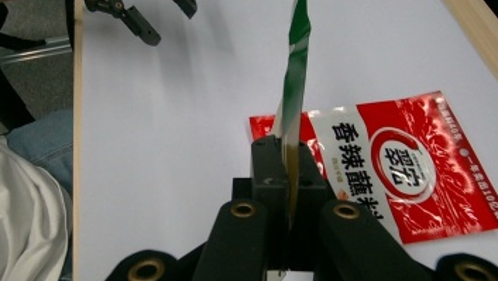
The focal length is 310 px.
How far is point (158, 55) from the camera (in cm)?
40.2
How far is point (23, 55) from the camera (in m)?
1.214
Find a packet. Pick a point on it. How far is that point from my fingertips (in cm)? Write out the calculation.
Where the fingertips would meet: at (271, 155), depth: about 11.2 cm
Packet: at (397, 161), depth: about 32.4 cm
Forward = object depth - fingertip depth = 32.4 - 11.2 = 21.2 cm
Right of the fingertips: about 15.0 cm
Down from the fingertips: about 2.0 cm
Straight-line distance = sqrt(forward^2 + right^2 + down^2) = sqrt(21.2^2 + 15.0^2 + 2.0^2) = 26.0 cm
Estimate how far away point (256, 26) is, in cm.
41.8
